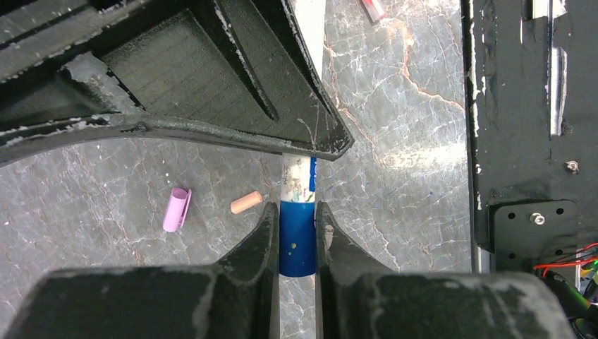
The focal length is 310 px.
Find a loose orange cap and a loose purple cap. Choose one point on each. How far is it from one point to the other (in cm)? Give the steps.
Loose orange cap: at (245, 202), depth ≈ 29.8 cm
Loose purple cap: at (175, 209), depth ≈ 29.3 cm
Gap across the image ≈ 6.7 cm
Depth gap = 29.8 − 29.3 = 0.5 cm
Total distance = √(gap across the image² + depth gap²) = √(6.7² + 0.5²) = 6.7 cm
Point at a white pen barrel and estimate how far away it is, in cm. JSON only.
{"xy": [299, 180], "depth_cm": 12.4}
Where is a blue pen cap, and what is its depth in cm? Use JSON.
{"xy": [296, 241], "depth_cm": 12.0}
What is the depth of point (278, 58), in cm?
11.1
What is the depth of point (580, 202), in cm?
26.8
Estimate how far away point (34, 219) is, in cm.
33.8
